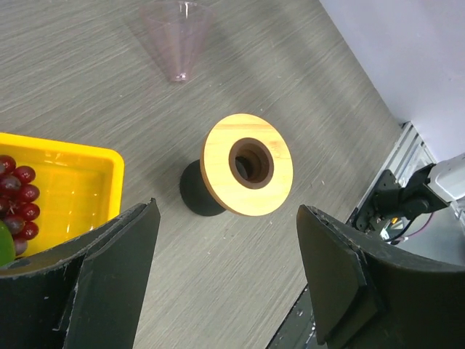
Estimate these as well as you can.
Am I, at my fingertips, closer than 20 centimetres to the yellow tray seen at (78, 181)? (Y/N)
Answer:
N
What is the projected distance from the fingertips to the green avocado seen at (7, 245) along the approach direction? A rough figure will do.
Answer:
About 4 centimetres
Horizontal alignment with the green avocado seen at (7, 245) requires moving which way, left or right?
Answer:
Left
